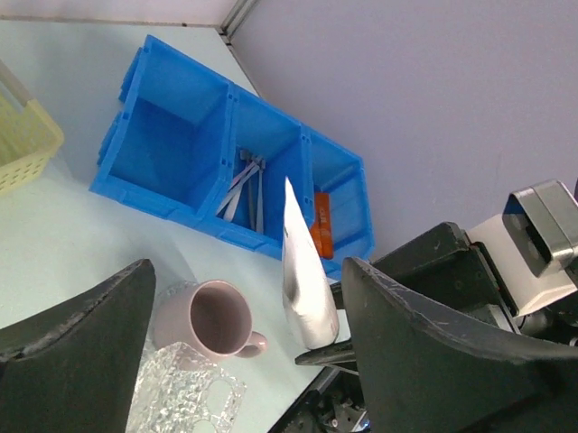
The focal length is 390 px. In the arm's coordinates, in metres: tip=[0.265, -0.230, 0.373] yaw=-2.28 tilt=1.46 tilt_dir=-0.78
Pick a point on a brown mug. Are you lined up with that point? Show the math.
Brown mug: at (203, 317)
Going straight down, the gripper lands at: (54, 390)
Offset right in the image ≈ 0.160 m
Offset up in the image ≈ 0.104 m
Image right, in the arm's axes = (cos(yaw), sin(yaw)) = (cos(-2.28), sin(-2.28)) = (-0.651, -0.759)
Image up, in the arm's axes = (-sin(yaw), cos(yaw)) = (0.759, -0.651)
Move = offset right × image right + offset up × image up = 0.160 × (-0.651, -0.759) + 0.104 × (0.759, -0.651) = (-0.025, -0.189) m
Target = tip + move = (0.265, -0.230) + (-0.025, -0.189) = (0.240, -0.419) m
Distance to move = √((-0.025)² + (-0.189)²) = 0.191 m
Lined up (within 0.02 m)? 0.191 ≥ 0.02, so no
